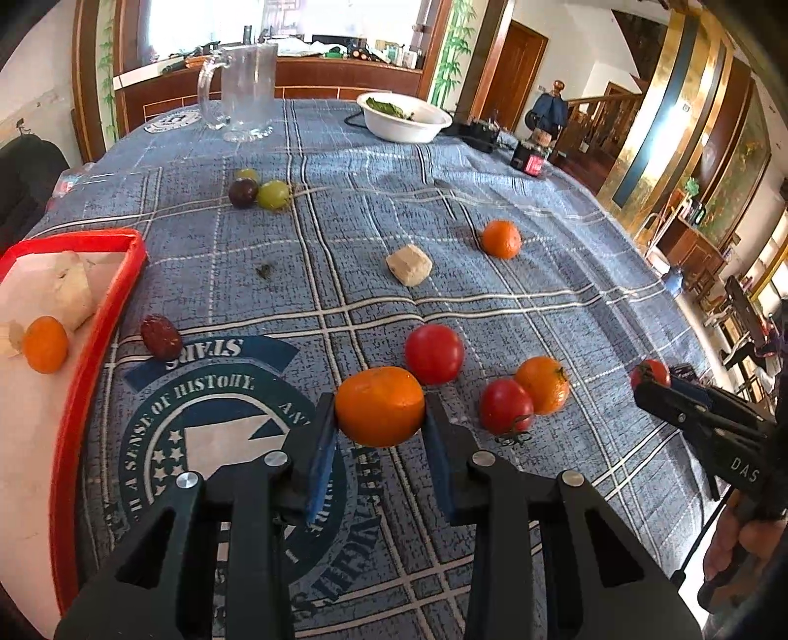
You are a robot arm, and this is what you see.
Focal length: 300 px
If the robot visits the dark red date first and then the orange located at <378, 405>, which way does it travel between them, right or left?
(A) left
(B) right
B
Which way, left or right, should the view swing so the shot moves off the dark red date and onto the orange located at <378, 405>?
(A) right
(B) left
A
